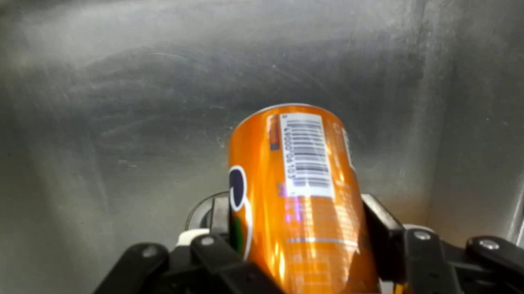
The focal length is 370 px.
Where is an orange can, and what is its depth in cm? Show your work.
Location: (302, 200)
Opposite edges: (230, 220), (359, 192)
Span in the image = sqrt((359 - 230)**2 + (220 - 192)**2) = 132 px
Physical span ~ 5.3 cm
Distance = focal length * physical span / span in the image = 370 * 5.3 / 132 = 14.9 cm
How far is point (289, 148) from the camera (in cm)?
14.7
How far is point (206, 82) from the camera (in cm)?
31.1
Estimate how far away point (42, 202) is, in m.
0.34
